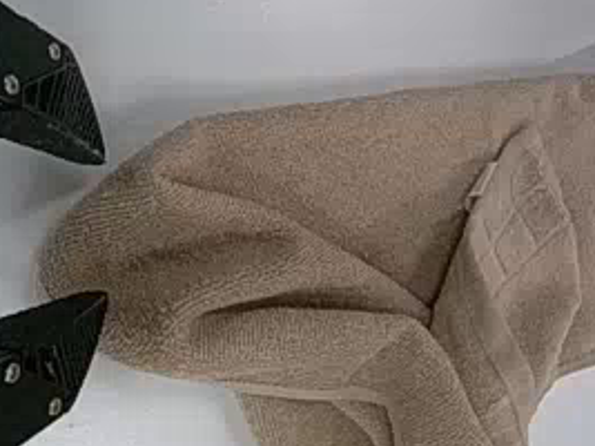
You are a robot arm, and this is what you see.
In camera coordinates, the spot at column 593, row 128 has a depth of 318 mm.
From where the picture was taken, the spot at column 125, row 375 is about 220 mm away.
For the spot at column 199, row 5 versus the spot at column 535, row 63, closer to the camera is the spot at column 199, row 5.
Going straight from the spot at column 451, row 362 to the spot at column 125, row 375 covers 160 mm.
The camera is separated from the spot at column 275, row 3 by 224 mm.
